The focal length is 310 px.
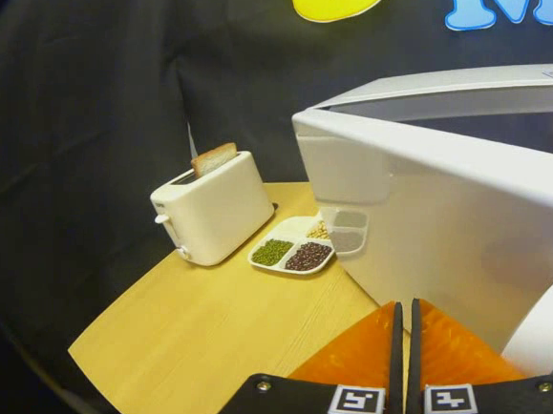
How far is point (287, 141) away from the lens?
842 millimetres

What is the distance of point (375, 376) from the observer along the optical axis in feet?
0.28

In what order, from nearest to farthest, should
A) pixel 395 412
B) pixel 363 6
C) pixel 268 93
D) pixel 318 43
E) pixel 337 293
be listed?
pixel 395 412 → pixel 337 293 → pixel 363 6 → pixel 318 43 → pixel 268 93

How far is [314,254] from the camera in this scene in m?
0.49

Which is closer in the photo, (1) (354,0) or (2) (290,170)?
(1) (354,0)

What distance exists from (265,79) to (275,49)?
9.8 cm

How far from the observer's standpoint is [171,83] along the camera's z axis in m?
0.92

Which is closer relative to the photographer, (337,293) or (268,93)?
(337,293)

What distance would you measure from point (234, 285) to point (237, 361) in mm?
170

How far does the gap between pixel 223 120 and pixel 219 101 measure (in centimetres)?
6.8

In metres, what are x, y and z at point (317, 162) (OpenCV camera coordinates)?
(0.037, -0.047, 0.286)

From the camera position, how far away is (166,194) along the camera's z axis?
52.6 cm

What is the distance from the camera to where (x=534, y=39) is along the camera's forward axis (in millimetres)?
386

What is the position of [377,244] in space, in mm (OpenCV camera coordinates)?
(76, 34, 228)

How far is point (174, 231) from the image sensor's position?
55.5cm

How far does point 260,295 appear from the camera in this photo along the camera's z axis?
0.45 m

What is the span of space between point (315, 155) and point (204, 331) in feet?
1.07

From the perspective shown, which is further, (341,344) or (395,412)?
(341,344)

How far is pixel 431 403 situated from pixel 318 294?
1.168 feet

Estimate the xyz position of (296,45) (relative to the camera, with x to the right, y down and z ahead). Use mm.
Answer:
(13, -459, 701)

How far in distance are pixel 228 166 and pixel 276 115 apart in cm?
32.4

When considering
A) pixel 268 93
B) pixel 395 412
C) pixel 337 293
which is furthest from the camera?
pixel 268 93

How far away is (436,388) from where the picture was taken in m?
0.07
